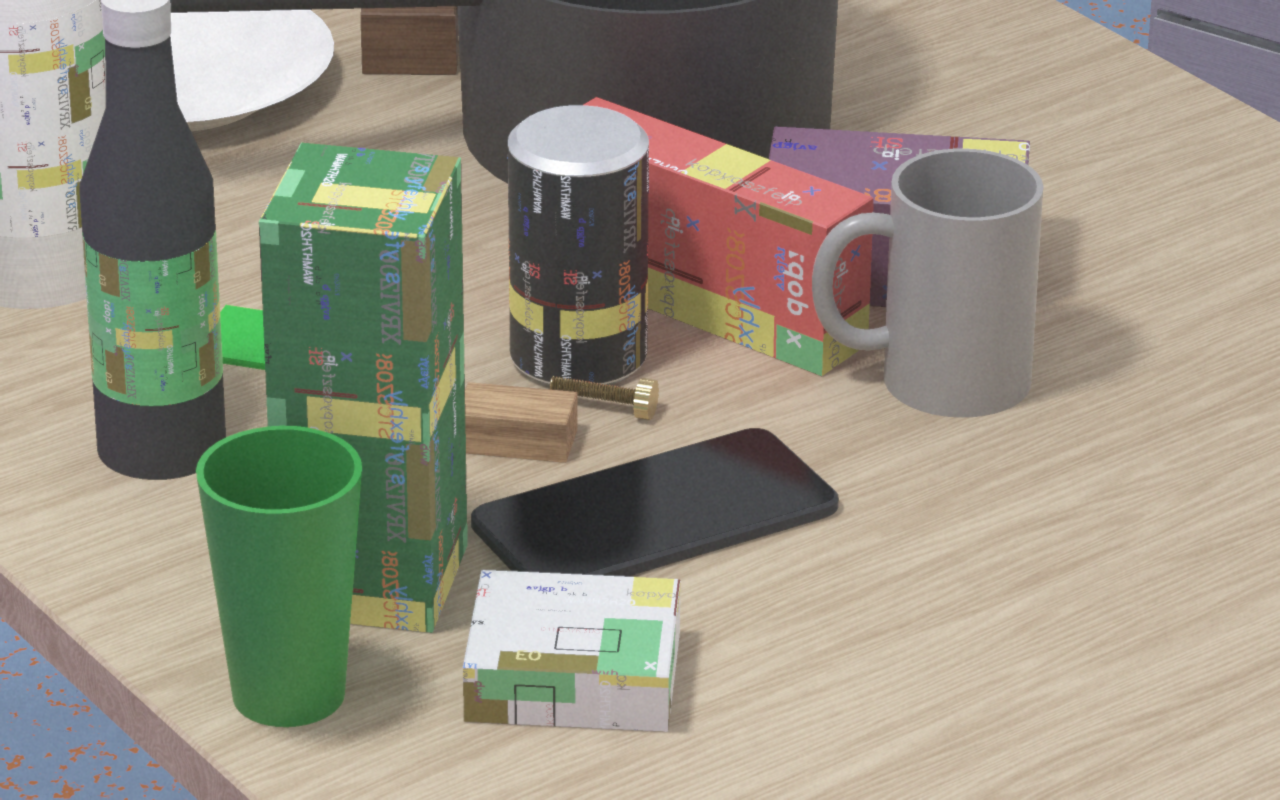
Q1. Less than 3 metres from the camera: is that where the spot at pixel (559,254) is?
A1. Yes

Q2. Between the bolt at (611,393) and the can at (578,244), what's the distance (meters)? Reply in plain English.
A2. The distance is about 0.07 metres.

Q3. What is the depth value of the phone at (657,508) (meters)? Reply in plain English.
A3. 1.98 metres or so.

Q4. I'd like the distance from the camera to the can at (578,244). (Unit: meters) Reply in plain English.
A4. It's about 2.04 metres away.

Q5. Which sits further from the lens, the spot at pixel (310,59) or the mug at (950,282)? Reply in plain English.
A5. Probably the spot at pixel (310,59).

